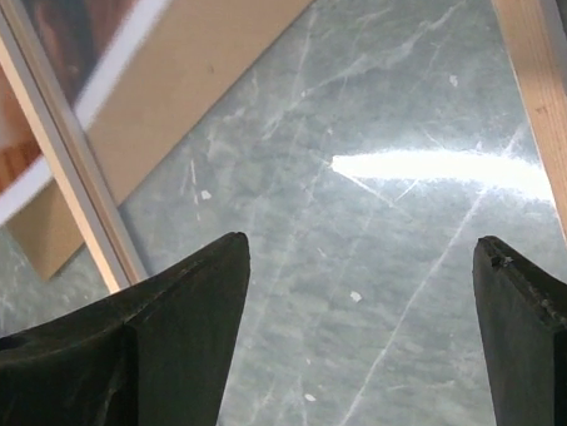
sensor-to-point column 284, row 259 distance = 31.9 cm
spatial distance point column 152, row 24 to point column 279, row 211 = 12.4 cm
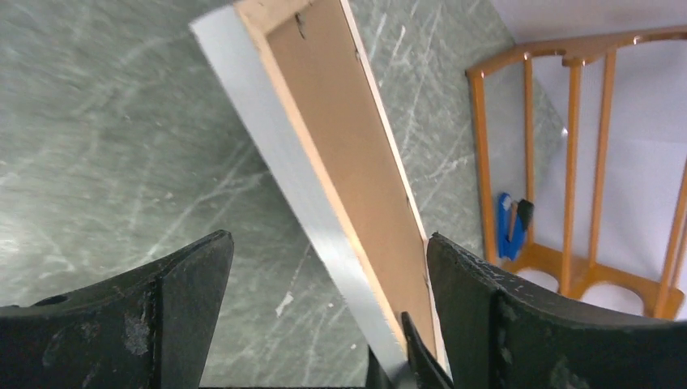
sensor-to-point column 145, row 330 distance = 8.3 cm
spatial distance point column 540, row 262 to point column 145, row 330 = 88.8 cm
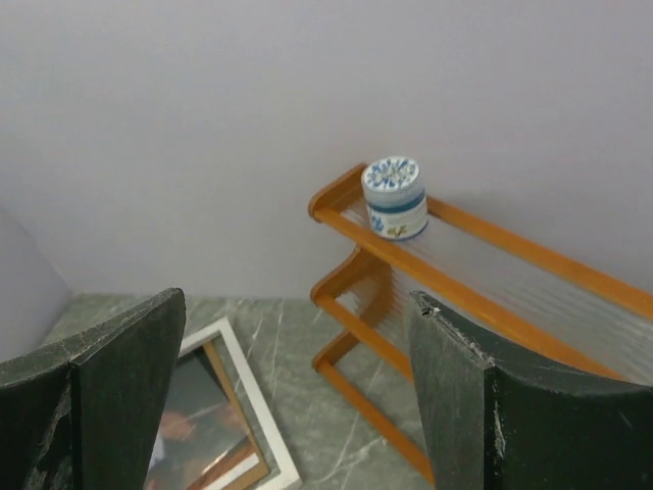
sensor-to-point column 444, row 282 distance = 43.7 cm
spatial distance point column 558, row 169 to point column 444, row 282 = 26.0 cm
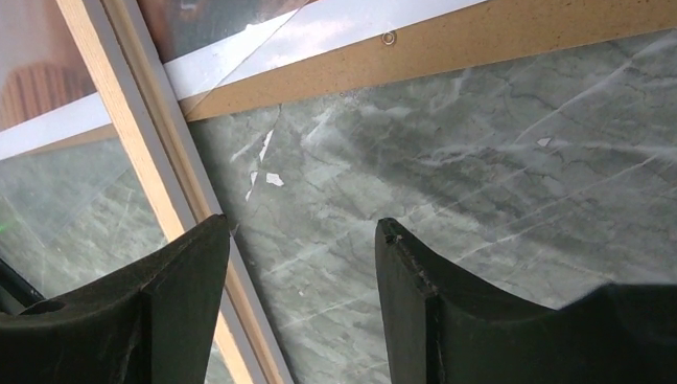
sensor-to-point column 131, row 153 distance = 18.9 cm
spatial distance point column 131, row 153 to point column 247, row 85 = 6.2 cm
